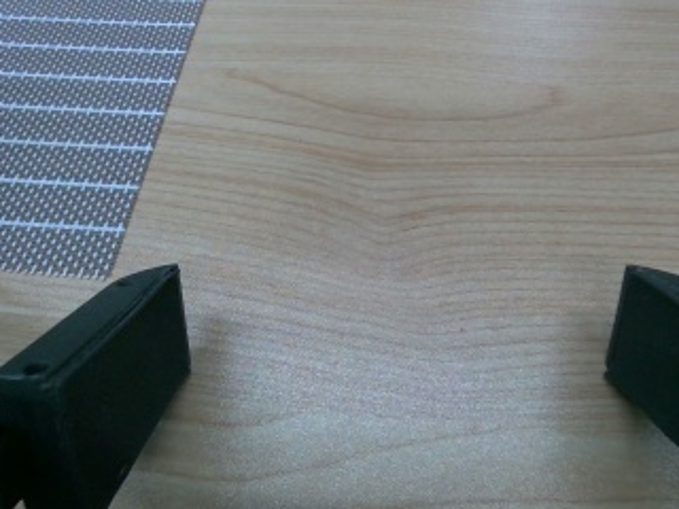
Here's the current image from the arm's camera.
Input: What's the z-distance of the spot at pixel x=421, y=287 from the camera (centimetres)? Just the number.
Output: 10.5
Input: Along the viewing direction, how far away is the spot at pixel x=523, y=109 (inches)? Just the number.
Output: 5.1
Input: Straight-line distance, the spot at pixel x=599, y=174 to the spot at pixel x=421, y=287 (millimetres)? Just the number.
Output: 59
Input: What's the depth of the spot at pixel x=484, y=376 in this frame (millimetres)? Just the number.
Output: 95
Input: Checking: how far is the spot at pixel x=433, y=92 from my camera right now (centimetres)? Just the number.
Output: 13.3
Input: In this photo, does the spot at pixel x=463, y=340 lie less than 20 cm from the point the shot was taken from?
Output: Yes
